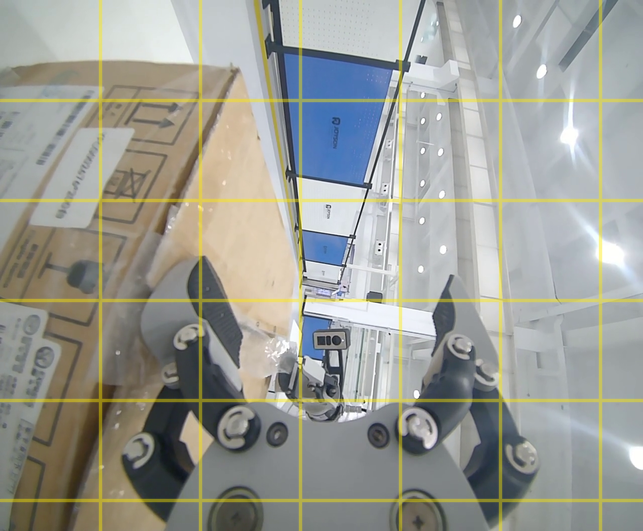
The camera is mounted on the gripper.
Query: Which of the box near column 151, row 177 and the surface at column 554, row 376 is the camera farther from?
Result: That would be the surface at column 554, row 376.
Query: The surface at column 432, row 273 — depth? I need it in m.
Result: It's roughly 6.13 metres from the lens.
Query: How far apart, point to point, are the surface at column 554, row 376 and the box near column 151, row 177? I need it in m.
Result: Roughly 5.28 metres in a straight line.
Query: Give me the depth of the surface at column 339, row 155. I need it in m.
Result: 2.77 metres, roughly.
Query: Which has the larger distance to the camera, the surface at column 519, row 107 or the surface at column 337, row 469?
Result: The surface at column 519, row 107 is further.
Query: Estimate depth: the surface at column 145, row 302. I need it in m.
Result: That's 0.08 metres.
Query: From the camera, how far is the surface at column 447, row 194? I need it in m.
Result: 5.91 metres.
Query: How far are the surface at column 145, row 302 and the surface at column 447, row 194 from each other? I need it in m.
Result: My estimate is 6.81 metres.
